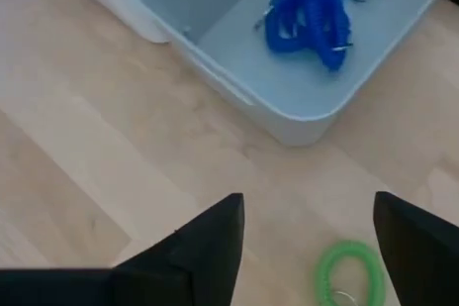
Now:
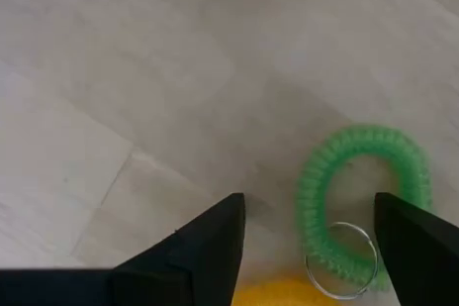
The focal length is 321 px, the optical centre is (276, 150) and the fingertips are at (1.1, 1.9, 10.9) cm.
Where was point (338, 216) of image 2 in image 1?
[337, 289]
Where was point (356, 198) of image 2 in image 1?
[347, 279]
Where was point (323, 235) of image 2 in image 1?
[329, 297]
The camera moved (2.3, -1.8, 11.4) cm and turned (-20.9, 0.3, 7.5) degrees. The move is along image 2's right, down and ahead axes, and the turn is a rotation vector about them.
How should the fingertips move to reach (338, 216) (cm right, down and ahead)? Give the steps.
Same point in image 1: (337, 289)
Lens distortion: small
With the camera's turn undone = (337, 289) rotated by (20.9, -0.3, -7.5) degrees = (339, 156)
Disparity in y = 156 - 216 = -60 px
Pixels from centre = 156 - 150 = 6 px
Depth = (focal length × move down - pixels from centre × move ahead) / disparity = (321 × (-1.8) - 6 × 11.4) / (-60) = (-577.8 - 68.4) / (-60) = -646.2 / (-60) = 10.8 cm
Right of the camera = (x - centre x) × depth / focal length = (338 - 276) × 10.8 / 321 = 2.1 cm
Down from the camera = (y - centre y) × depth / focal length = (216 - 150) × 10.8 / 321 = 2.2 cm
Offset = (right, down, depth) - fingertips = (2.1, 2.2, 10.8) - (1.1, 1.9, 10.9) = (1.0, 0.3, -0.1) cm
Between the fingers? yes
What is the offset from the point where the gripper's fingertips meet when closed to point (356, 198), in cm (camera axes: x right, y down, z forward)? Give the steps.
Same point in image 1: (347, 279)
Lens distortion: small
With the camera's turn undone = (347, 279) rotated by (20.9, -0.3, -7.5) degrees = (348, 146)
Disparity in y = 146 - 198 = -52 px
Pixels from centre = 146 - 150 = -4 px
Depth = (focal length × move down - pixels from centre × move ahead) / disparity = (321 × (-1.8) - (-4) × 11.4) / (-52) = (-577.8 - (-45.6)) / (-52) = -532.2 / (-52) = 10.2 cm
Right of the camera = (x - centre x) × depth / focal length = (356 - 276) × 10.2 / 321 = 2.5 cm
Down from the camera = (y - centre y) × depth / focal length = (198 - 150) × 10.2 / 321 = 1.5 cm
Offset = (right, down, depth) - fingertips = (2.5, 1.5, 10.2) - (1.1, 1.9, 10.9) = (1.4, -0.4, -0.7) cm
Between the fingers? yes
